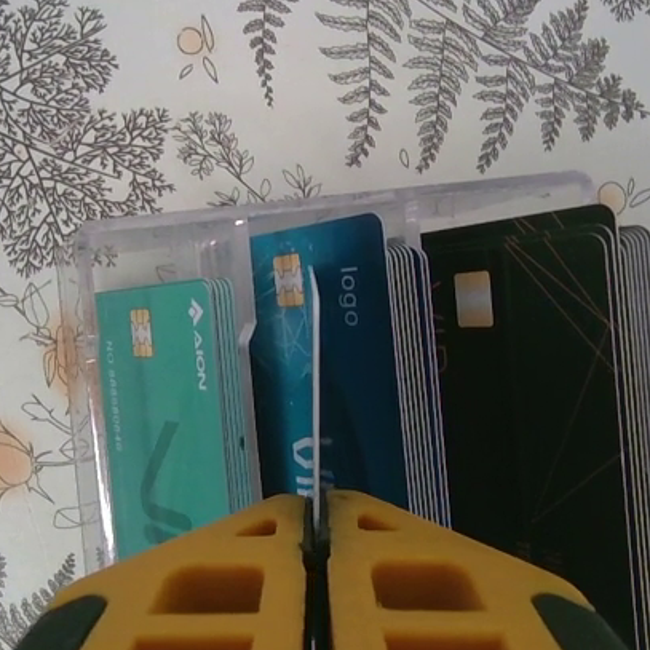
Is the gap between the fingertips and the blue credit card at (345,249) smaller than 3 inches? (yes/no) yes
